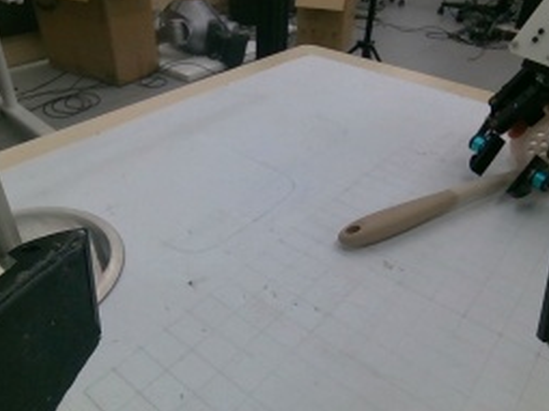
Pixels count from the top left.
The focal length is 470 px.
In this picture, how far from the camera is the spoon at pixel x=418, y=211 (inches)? 15.4 in.
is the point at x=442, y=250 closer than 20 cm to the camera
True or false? False.
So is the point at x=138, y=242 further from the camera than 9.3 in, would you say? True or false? True.
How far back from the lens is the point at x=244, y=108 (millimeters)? 584 mm.
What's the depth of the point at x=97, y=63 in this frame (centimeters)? 223.3 cm.
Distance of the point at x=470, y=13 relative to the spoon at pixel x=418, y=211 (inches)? 142.3 in.
